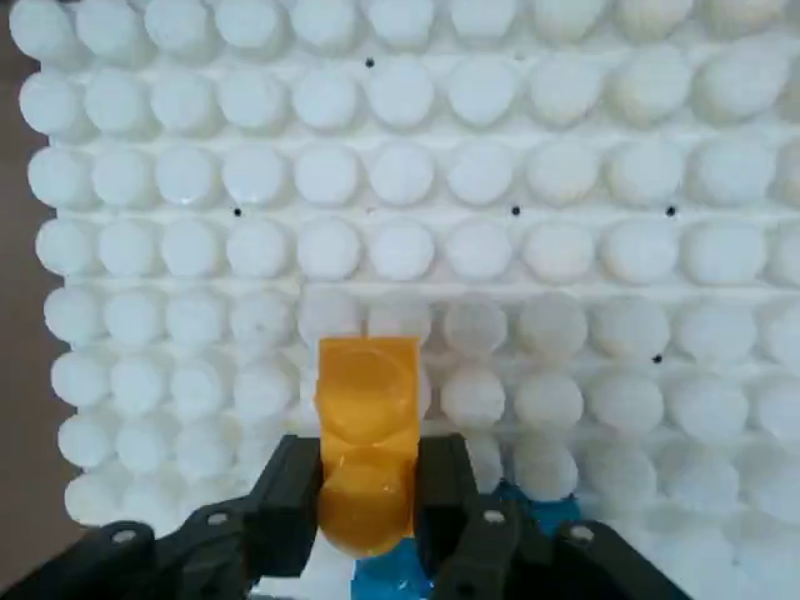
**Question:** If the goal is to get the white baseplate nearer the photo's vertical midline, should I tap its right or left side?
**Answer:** Right

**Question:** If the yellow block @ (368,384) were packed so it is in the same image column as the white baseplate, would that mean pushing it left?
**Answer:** No

